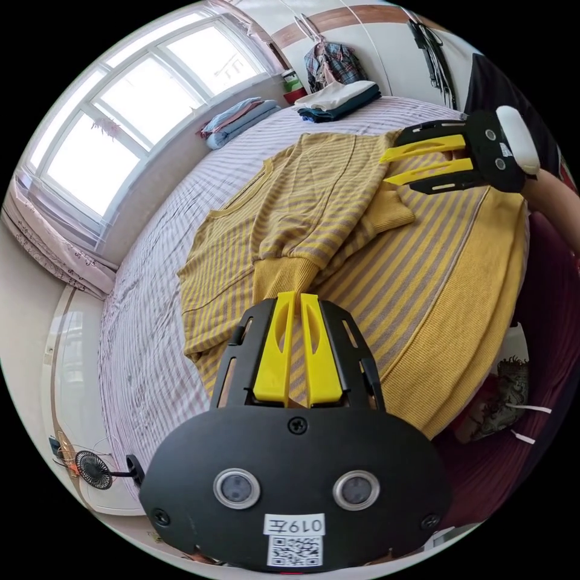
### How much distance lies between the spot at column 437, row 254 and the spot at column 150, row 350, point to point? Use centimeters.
About 70.5 centimeters.

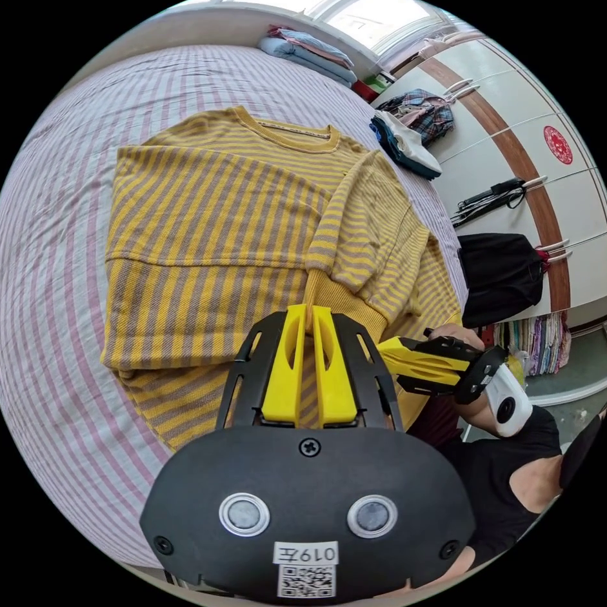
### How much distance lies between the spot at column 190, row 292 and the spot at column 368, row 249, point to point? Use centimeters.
About 22.6 centimeters.

